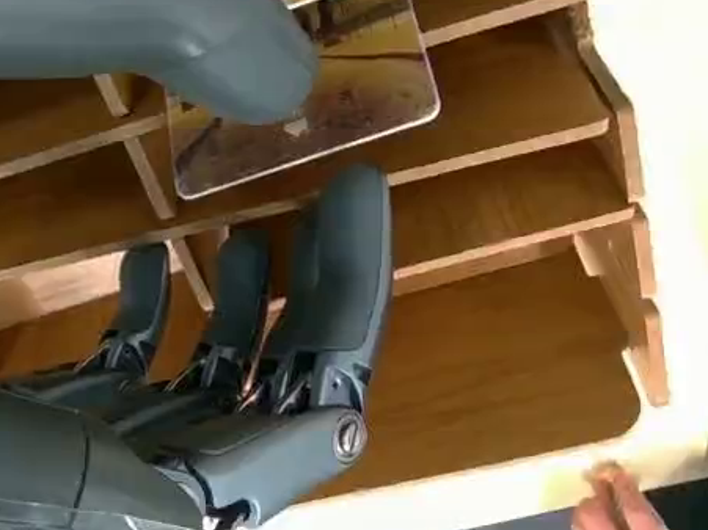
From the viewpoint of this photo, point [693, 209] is 0.31 meters away.
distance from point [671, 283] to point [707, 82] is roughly 0.12 meters
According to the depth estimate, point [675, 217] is 0.31 meters from the camera.
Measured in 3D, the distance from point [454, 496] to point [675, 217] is 0.31 meters.
